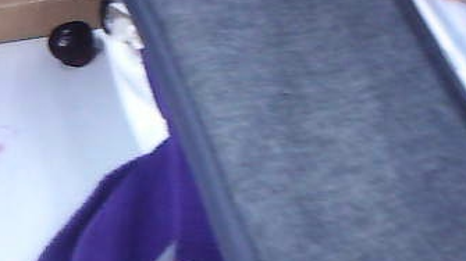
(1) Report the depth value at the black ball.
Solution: Approx. 41 centimetres
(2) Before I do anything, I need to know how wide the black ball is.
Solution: Approx. 3 centimetres
